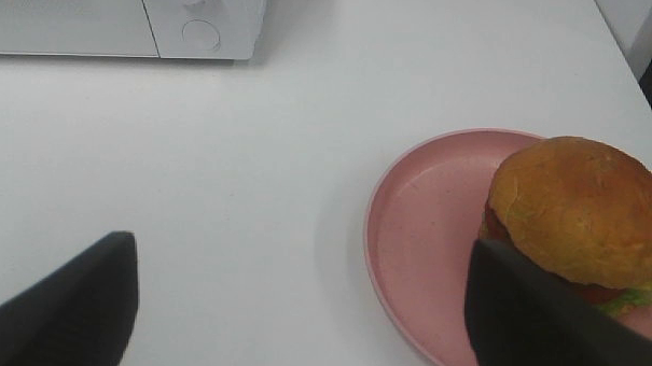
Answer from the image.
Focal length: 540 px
The burger @ (578, 208) sits 0.21 metres from the gripper's fingertips.
The pink plate @ (426, 238) sits 0.28 metres from the gripper's fingertips.
